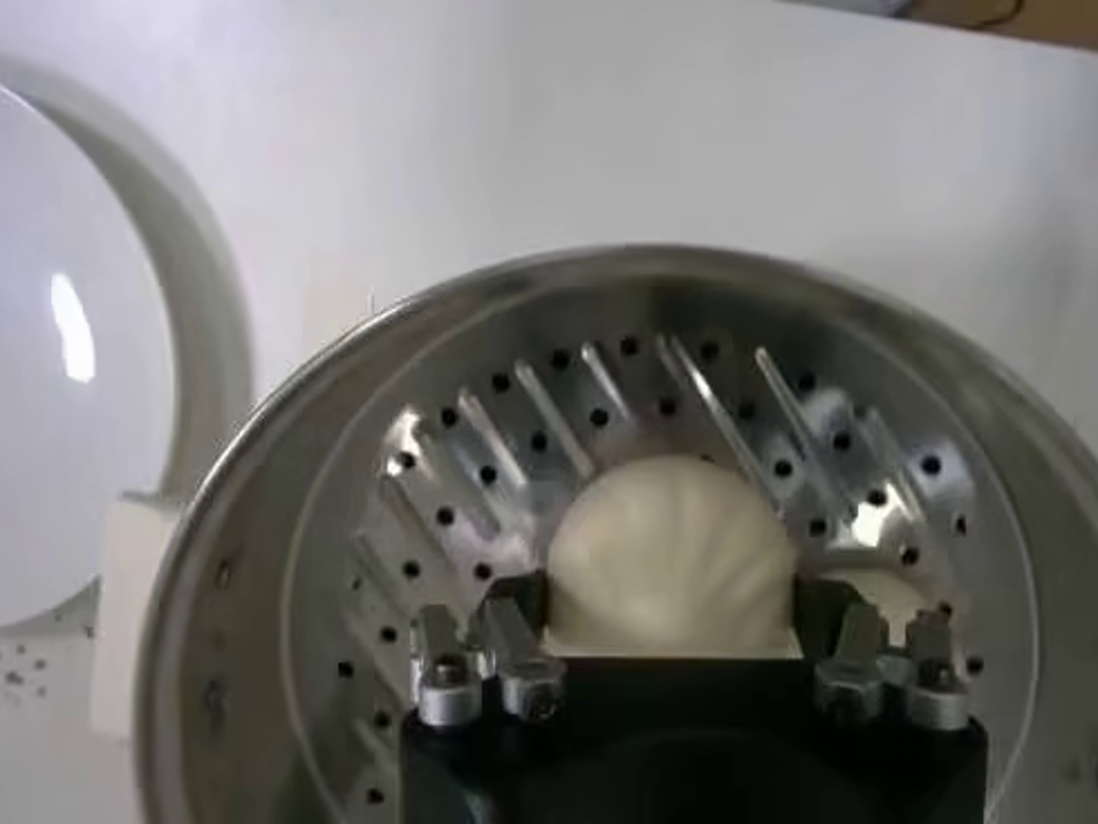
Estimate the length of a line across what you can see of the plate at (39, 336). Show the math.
Real size: about 27.4 cm
Edge pixels: (42, 117), (42, 610)
Size in pixels = 610 - 117 = 493 px
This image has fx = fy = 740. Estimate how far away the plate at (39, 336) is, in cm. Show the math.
Depth = focal length * real size / size in pixels = 740 * 27.4 / 493 = 41.1 cm
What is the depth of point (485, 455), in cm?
26.4
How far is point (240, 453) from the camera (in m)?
0.20
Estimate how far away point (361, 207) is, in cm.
39.2
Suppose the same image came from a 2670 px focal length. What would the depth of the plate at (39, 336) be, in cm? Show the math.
Depth = focal length * real size / size in pixels = 2670 * 27.4 / 493 = 148.4 cm
